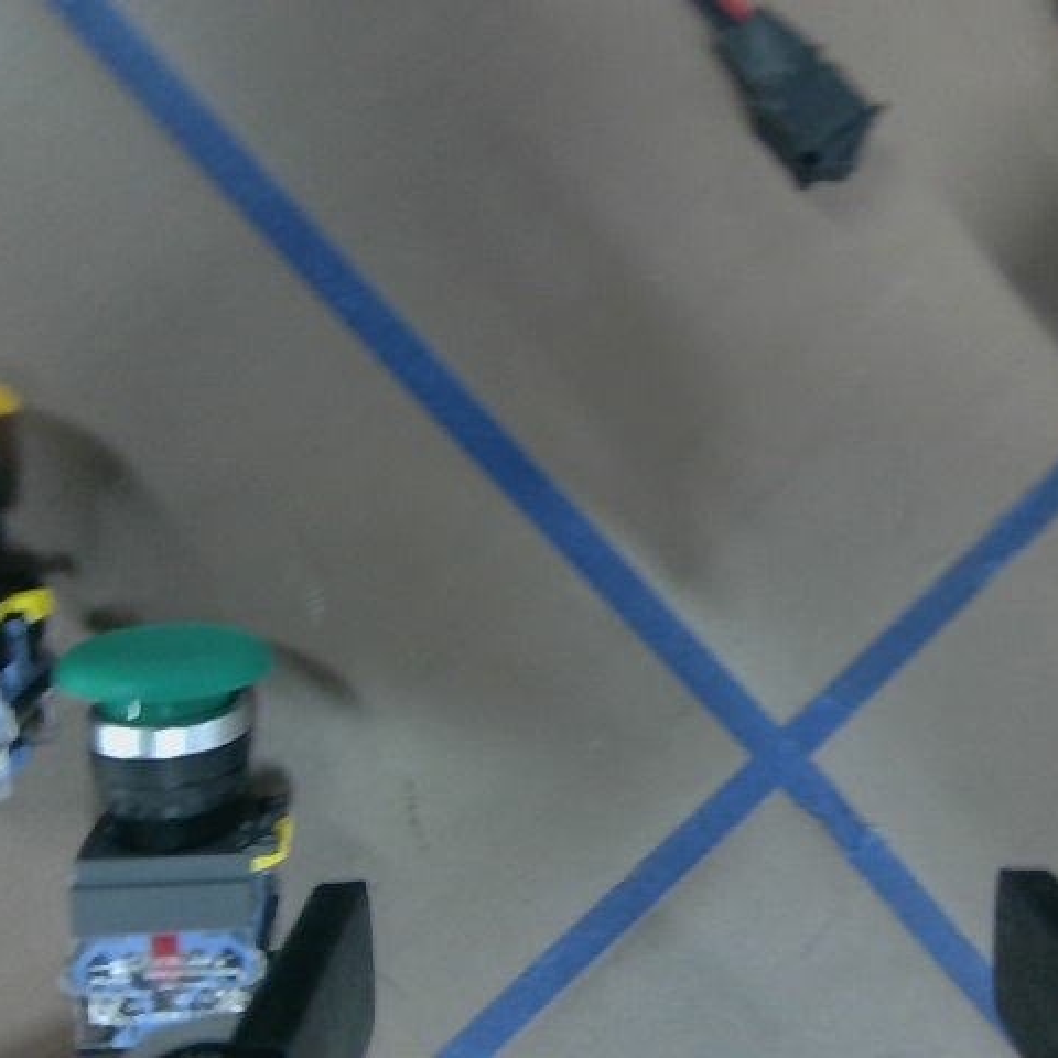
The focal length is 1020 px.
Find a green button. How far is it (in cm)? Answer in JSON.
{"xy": [155, 673], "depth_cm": 18.8}
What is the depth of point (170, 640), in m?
0.199
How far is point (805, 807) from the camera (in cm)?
24.6
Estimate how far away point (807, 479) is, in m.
0.239
